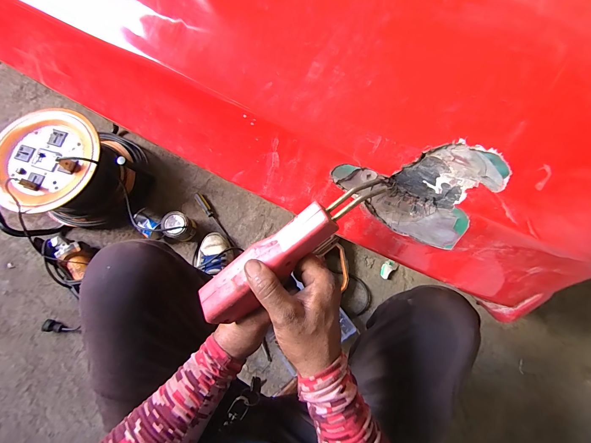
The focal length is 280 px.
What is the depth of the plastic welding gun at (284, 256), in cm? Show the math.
Opposite edges: (209, 322), (380, 177)
Real size ≈ 22.8 cm
Size in pixels = √((380 - 209)² + (322 - 177)²) = 224 px
Depth = focal length × real size / size in pixels = 280 × 22.8 / 224 = 28.5 cm
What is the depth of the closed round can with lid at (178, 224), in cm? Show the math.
Opposite edges: (160, 227), (196, 227)
Real size ≈ 10.5 cm
Size in pixels = 196 - 160 = 36 px
Depth = focal length × real size / size in pixels = 280 × 10.5 / 36 = 81.7 cm
